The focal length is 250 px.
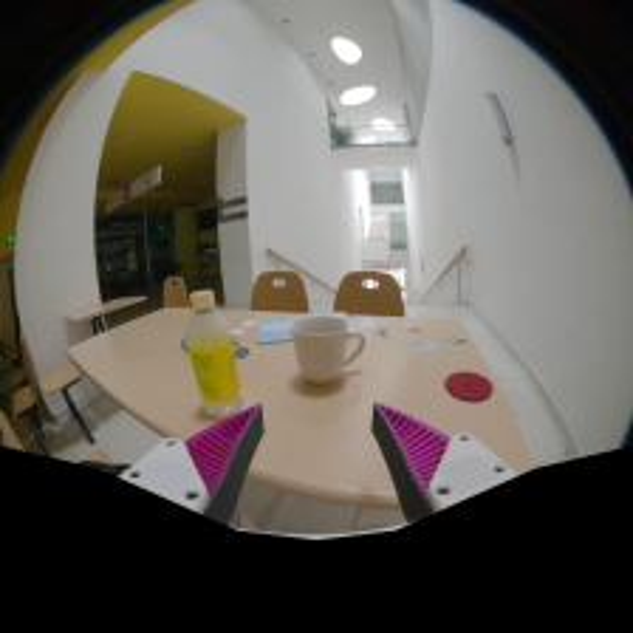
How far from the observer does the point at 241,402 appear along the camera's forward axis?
0.326 metres

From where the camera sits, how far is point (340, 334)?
14.13 inches

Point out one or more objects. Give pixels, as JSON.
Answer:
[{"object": "white mug", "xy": [329, 348]}, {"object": "yellow cup", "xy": [213, 363]}, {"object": "round wooden table", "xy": [340, 425]}]

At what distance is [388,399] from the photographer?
0.335m

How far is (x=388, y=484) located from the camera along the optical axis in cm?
19.2

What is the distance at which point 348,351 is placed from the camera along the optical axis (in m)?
0.506
